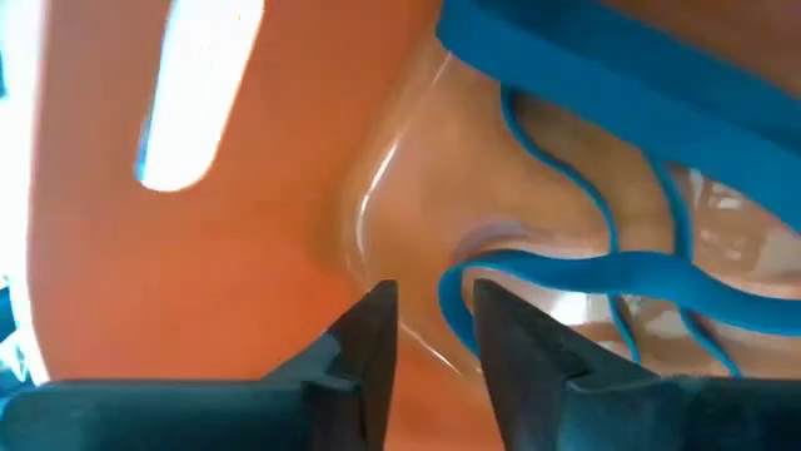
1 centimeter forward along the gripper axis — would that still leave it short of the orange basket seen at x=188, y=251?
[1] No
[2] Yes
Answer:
2
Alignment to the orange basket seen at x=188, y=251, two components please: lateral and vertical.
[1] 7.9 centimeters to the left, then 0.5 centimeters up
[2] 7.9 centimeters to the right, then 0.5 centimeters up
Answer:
1
